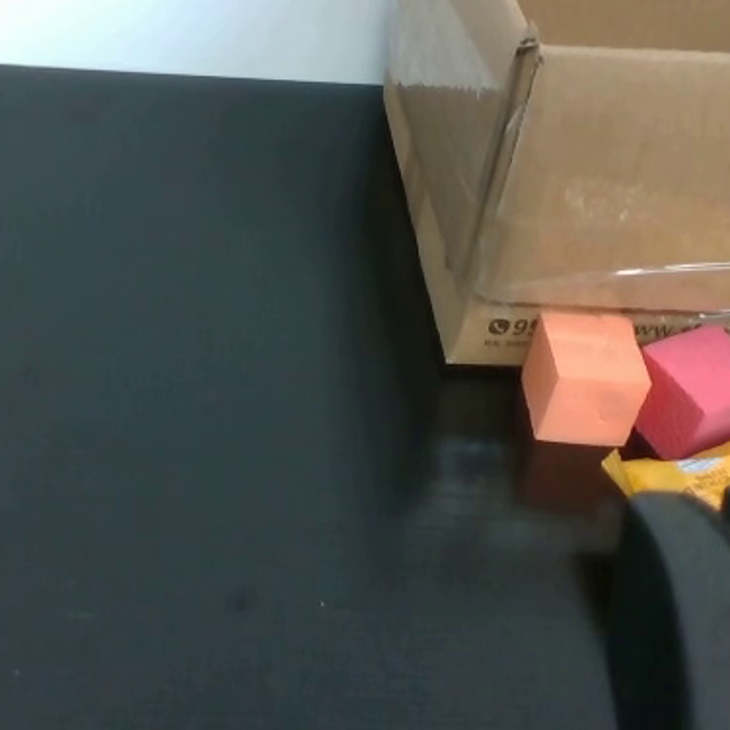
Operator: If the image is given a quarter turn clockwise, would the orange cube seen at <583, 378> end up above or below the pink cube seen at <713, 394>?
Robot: Above
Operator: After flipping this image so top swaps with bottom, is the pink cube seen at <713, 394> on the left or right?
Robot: Right
